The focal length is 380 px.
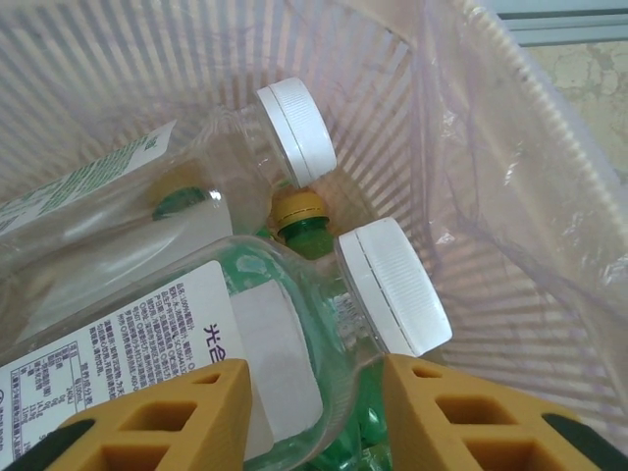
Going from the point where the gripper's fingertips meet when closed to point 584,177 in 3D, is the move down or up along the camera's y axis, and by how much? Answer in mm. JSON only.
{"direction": "up", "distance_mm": 49}

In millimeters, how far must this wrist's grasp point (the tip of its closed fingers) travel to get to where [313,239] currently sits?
122

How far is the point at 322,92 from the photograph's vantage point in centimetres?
14.8

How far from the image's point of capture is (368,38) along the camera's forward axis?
12.1 cm

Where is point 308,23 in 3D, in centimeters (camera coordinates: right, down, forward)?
(0.0, -6.8, 12.2)

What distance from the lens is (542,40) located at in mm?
512

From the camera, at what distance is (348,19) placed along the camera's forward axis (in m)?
0.117

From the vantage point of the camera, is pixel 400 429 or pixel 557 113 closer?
pixel 400 429

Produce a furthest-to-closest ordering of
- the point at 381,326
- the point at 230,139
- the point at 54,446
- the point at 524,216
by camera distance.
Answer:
1. the point at 230,139
2. the point at 524,216
3. the point at 381,326
4. the point at 54,446

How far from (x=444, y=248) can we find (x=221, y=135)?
0.101 meters

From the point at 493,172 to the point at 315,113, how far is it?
0.210 ft

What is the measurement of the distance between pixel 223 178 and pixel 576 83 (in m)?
0.543

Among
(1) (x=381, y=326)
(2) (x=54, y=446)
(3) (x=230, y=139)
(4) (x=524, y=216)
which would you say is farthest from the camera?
(3) (x=230, y=139)

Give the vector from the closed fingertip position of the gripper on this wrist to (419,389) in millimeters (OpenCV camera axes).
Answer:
(20, -5, -22)

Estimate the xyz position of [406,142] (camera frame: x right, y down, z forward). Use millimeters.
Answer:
(37, -34, 145)

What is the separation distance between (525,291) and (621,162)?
497 mm

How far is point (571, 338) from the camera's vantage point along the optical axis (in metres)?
0.111

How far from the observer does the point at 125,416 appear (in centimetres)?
6.5

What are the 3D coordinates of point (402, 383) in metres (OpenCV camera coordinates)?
(0.018, 0.029, 0.074)

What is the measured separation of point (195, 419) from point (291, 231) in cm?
15.7

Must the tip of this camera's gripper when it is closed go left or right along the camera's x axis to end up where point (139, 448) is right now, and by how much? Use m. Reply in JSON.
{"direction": "left", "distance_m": 0.027}

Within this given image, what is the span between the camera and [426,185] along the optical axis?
144 mm

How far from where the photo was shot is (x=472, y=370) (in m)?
0.165

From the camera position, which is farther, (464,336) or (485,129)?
(464,336)

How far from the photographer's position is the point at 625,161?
0.482m

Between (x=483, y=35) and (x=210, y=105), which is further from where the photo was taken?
(x=210, y=105)
